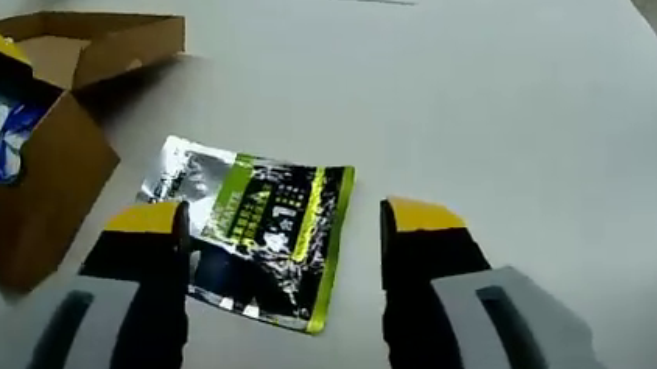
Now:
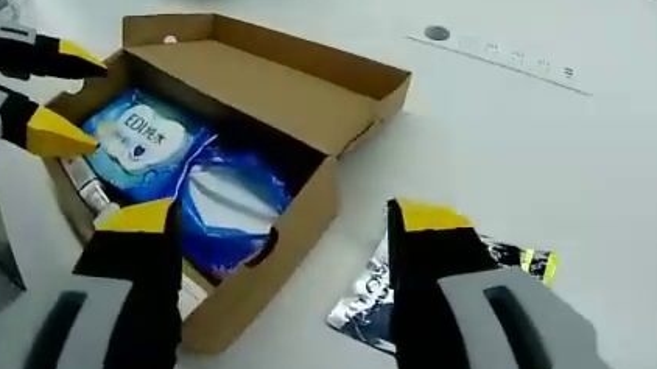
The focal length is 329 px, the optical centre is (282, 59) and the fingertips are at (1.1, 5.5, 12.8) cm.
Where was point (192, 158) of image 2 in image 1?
[5, 127]
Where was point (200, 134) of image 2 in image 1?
[13, 108]
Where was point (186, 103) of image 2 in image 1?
[7, 86]
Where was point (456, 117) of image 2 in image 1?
[242, 50]
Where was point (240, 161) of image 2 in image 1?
[33, 119]
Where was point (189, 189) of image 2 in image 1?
[3, 151]
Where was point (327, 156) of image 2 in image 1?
[63, 92]
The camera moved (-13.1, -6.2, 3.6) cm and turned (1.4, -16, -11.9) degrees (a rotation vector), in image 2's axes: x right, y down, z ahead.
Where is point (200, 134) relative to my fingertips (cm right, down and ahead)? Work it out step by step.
Same point in image 1: (13, 108)
Lens distortion: too large to triangulate
Depth by eye: about 29.0 cm
Right of the camera: about -7.6 cm
Down from the camera: about 6.9 cm
Offset = (right, down, depth) - fingertips = (-7.6, 6.9, 29.0) - (1.1, 5.5, 12.8) = (-8.7, 1.4, 16.2) cm
Between the fingers? no
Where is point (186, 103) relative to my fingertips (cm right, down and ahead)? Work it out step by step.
Same point in image 1: (7, 86)
Lens distortion: too large to triangulate
Depth by eye: about 31.4 cm
Right of the camera: about -9.6 cm
Down from the camera: about 4.4 cm
Offset = (right, down, depth) - fingertips = (-9.6, 4.4, 31.4) - (1.1, 5.5, 12.8) = (-10.7, -1.1, 18.6) cm
Between the fingers? no
